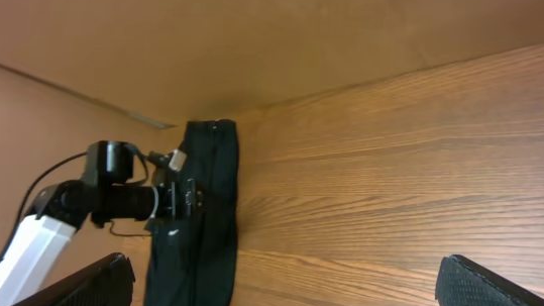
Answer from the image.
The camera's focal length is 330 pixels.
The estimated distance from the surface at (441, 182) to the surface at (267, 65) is 0.407 m.
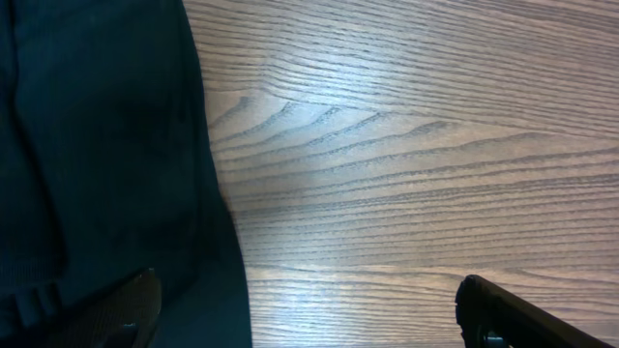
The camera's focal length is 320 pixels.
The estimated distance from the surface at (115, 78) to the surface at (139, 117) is 0.025 m.
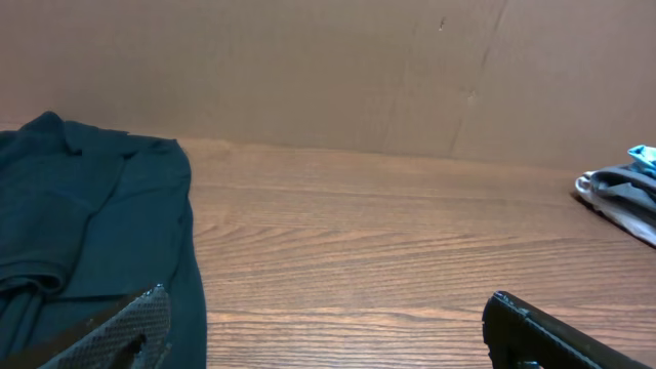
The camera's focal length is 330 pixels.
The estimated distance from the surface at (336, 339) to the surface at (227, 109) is 0.427 m.
